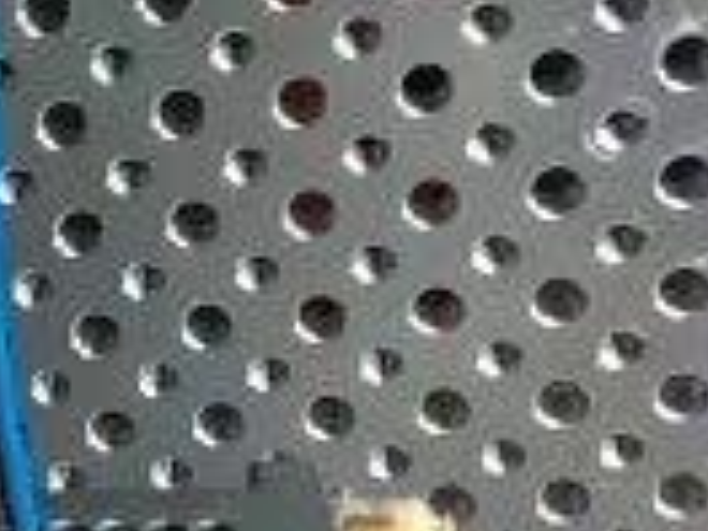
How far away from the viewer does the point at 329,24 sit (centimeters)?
26.5 centimeters
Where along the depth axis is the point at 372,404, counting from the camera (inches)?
11.5 inches
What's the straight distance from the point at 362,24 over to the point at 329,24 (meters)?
0.008 meters
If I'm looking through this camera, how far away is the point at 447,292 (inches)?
11.4 inches
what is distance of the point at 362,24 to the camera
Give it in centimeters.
27.1 centimeters
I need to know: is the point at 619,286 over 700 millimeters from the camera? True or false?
false
